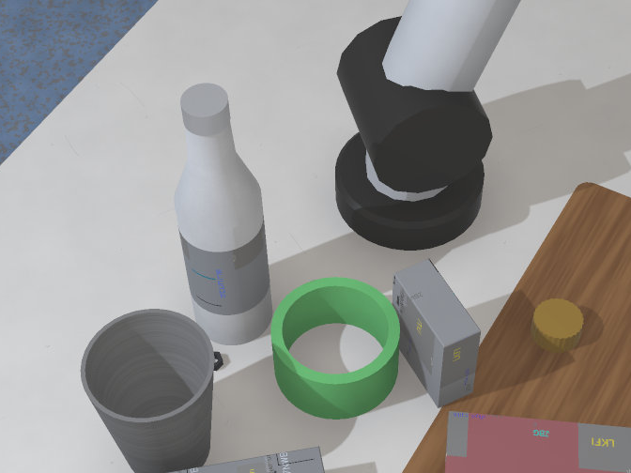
Question: If I'm looking through this camera, how far away is the box at column 436, row 332? Answer in a sentence.
Answer: From the lens, the box at column 436, row 332 is about 826 millimetres away.

Question: Quick one: pixel column 298, row 95 or pixel column 257, row 355, which is farther out from the camera? Answer in a sentence.
Answer: Of pixel column 257, row 355 and pixel column 298, row 95, the more distant from the viewpoint is pixel column 298, row 95.

Question: Compare the depth of the bottle at column 221, row 224 and pixel column 69, row 202. Which is farther? Answer in a sentence.
Answer: Of the bottle at column 221, row 224 and pixel column 69, row 202, the one farther from the camera is pixel column 69, row 202.

Question: Pixel column 163, row 370 is less than 350 millimetres from camera, true? (Y/N)
Answer: N

Question: depth from camera for the cup at column 151, row 384
Answer in a sentence.
Answer: The cup at column 151, row 384 has a depth from the camera of 859 millimetres.

Question: From the camera, how far is pixel column 605, row 353? Answer in a sentence.
Answer: In this image, the depth of pixel column 605, row 353 is roughly 908 millimetres.

Question: i need the depth for pixel column 463, row 160
Answer in a sentence.
Answer: Judging by eye, pixel column 463, row 160 is 913 millimetres from the camera.

Question: How much is the distance from the box at column 436, row 332 to the bottle at column 221, row 224? Answer in a sentence.
Answer: The bottle at column 221, row 224 lies at a distance from the box at column 436, row 332 of about 162 millimetres.

